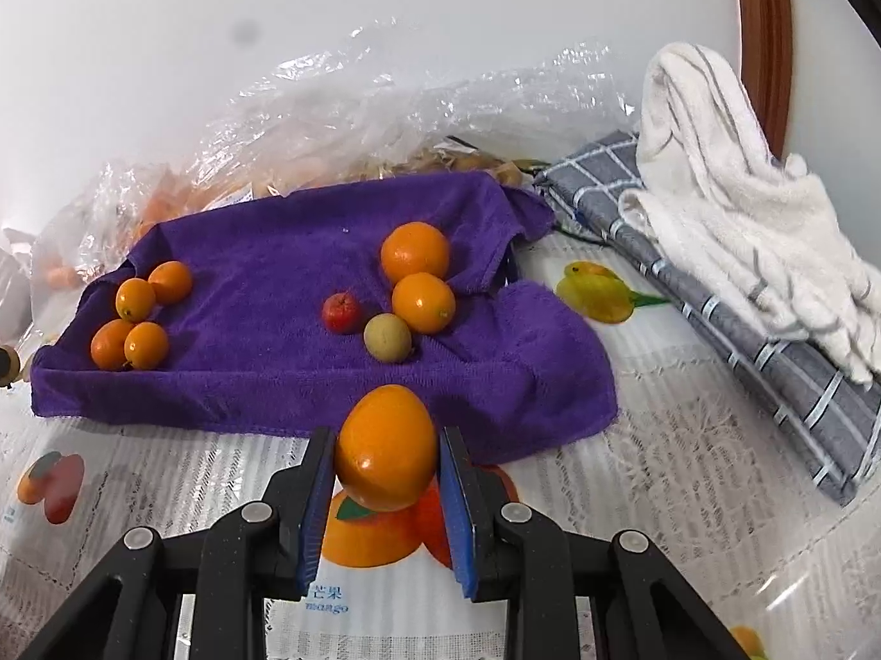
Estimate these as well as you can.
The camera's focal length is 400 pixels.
Does the orange fruit at (x=422, y=299) have a width smaller than 5.7 centimetres? True or false?
true

To reach the small red fruit at (x=340, y=313), does the purple towel at (x=518, y=371) need to go left or right, judging by the image?
left

Is the small red fruit at (x=340, y=313) narrow enough to fit between gripper fingers that open to 1 centimetre? True or false?
false

Camera-relative depth: does the small red fruit at (x=340, y=313) move closer or farther to get to the purple towel at (x=518, y=371)?
closer

What 3D move in camera directions (left/right, up/down, forward/back) takes the small red fruit at (x=340, y=313) to the position of the orange fruit at (x=422, y=299)? Use centimeters.
4.4 to the right; 0.6 up; 1.8 back

